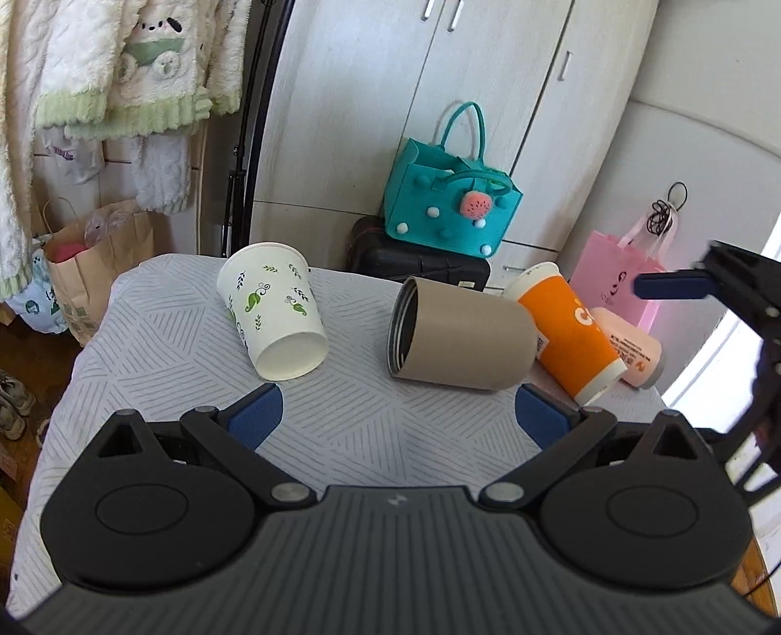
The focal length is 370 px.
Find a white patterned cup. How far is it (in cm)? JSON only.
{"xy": [264, 289], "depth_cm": 22.8}
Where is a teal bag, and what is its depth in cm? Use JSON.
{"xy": [443, 201], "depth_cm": 78.5}
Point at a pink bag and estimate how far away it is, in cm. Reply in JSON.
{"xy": [608, 265], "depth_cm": 93.1}
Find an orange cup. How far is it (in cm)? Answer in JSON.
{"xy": [573, 349], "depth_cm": 30.4}
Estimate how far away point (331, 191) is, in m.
0.91
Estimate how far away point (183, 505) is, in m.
0.05
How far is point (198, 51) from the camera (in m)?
0.46
